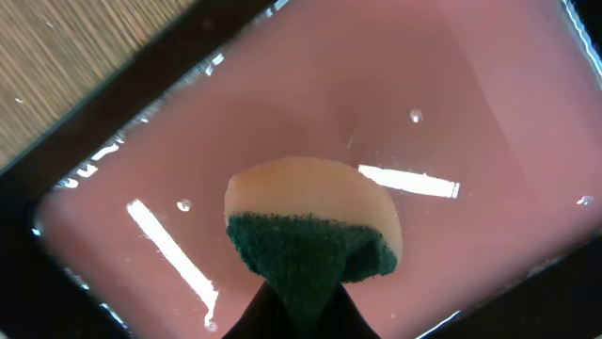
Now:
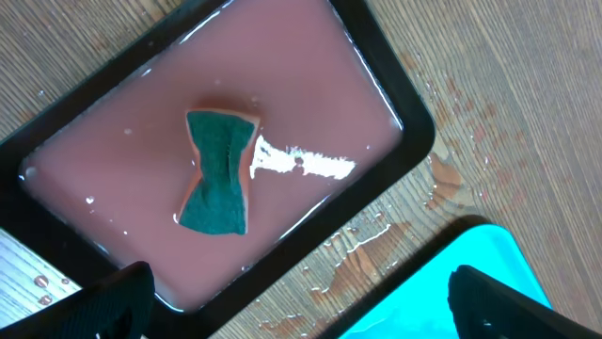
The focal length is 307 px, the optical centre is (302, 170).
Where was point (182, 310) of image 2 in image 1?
out of view
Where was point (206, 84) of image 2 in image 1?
[296, 94]
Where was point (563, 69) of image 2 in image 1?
out of view
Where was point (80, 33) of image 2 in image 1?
[118, 19]
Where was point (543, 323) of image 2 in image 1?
on the gripper
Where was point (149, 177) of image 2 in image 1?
[201, 237]
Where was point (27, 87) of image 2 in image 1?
[51, 100]
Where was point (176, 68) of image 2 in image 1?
[250, 68]
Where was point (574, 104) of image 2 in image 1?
out of view
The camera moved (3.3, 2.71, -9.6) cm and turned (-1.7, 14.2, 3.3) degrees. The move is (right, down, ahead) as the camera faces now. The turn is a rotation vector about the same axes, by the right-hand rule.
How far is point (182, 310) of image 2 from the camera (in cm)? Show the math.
Same point in image 1: out of view, so can't triangulate
Depth: about 26.0 cm
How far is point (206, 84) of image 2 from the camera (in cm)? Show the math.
Same point in image 1: (296, 94)
Lens distortion: small
Corrected for the turn = (296, 94) rotated by (1.7, -14.2, -3.3) degrees = (213, 84)
Shift in x = 213 - 206 = 7 px, too small to triangulate
Depth: about 22.5 cm
